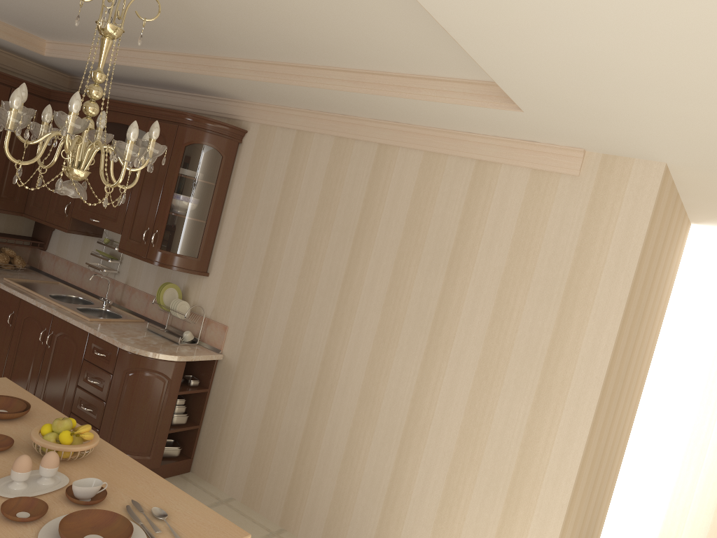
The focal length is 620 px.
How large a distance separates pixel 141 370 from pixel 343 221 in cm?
151

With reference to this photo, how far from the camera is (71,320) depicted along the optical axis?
4.02 meters

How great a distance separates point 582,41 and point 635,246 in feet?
4.68

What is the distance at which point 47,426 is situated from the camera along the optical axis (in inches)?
88.9

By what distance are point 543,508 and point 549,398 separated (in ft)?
1.73

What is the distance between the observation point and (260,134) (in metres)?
4.12

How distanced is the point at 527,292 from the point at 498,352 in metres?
0.34

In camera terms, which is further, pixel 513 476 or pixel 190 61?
pixel 190 61

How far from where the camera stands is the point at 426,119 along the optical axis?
3245 mm

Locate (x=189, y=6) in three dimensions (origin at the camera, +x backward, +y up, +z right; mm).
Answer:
(-2708, 1144, -738)

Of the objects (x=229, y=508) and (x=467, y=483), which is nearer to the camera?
(x=467, y=483)

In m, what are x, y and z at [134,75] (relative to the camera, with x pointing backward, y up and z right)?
(-4.30, 1.34, -1.55)

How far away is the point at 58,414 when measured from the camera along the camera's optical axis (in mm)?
2618

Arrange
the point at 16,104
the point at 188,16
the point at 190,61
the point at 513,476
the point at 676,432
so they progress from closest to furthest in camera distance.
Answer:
the point at 16,104 → the point at 188,16 → the point at 513,476 → the point at 190,61 → the point at 676,432

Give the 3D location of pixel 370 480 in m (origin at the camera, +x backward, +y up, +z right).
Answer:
(-3.47, -1.18, 0.06)

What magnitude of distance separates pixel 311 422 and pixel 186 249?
141 cm

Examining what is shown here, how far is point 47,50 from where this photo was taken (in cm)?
446

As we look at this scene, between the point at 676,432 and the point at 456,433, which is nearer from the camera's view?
the point at 456,433

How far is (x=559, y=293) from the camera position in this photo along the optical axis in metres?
3.03

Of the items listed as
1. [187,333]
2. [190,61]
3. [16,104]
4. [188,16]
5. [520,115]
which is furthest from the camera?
[187,333]

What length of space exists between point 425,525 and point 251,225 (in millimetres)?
2114

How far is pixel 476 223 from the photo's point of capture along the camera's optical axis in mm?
3279

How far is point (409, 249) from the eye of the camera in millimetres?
3468
